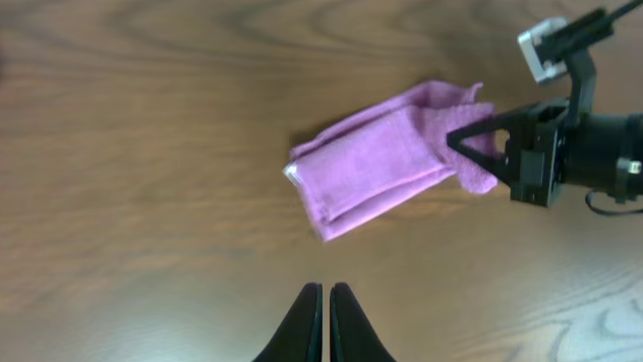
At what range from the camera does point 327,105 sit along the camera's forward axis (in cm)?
37.6

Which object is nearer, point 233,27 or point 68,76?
point 68,76

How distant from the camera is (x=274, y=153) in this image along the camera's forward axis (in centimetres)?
35.0

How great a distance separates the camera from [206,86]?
1.117 ft

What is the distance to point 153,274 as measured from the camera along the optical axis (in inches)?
11.87

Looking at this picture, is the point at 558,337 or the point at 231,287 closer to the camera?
the point at 231,287

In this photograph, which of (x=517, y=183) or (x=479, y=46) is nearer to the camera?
(x=517, y=183)

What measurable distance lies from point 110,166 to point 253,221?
0.141 m

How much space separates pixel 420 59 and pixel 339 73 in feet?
0.384

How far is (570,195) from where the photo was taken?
1.512ft

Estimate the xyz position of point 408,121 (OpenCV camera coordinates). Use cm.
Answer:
(10.0, -6.9, 38.1)

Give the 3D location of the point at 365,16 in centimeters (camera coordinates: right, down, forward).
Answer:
(5.5, -20.4, 40.9)

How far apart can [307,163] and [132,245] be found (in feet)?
0.597

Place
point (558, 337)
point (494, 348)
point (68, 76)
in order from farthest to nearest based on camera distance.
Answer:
point (558, 337) > point (494, 348) > point (68, 76)

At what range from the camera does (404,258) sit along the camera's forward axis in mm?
374

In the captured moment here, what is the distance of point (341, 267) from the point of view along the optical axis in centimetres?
35.2

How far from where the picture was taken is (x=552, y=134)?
0.226 m

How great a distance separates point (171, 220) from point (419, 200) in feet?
0.885

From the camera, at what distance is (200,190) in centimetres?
32.4

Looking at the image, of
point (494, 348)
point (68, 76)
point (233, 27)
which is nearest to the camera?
point (68, 76)

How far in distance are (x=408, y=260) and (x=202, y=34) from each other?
13.14 inches

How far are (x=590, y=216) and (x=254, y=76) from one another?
19.64 inches

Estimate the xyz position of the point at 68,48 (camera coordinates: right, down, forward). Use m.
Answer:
(-0.238, -0.125, 0.309)
